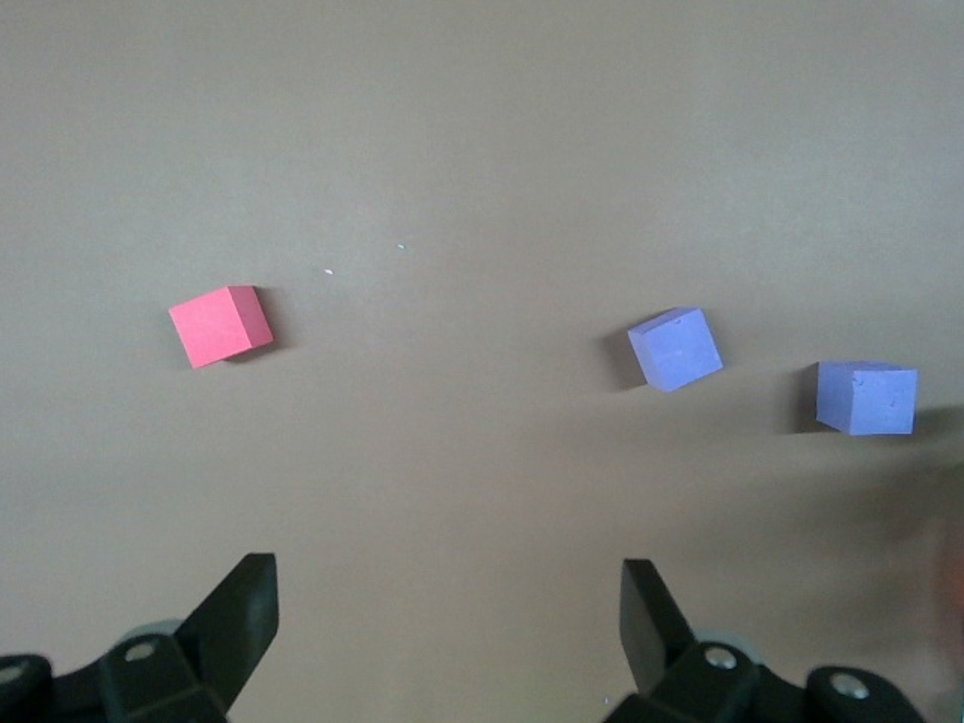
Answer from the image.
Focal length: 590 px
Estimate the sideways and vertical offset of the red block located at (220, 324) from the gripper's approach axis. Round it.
Move 0.23m left and 0.07m up.
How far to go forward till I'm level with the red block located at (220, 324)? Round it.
About 0.37m, forward only.
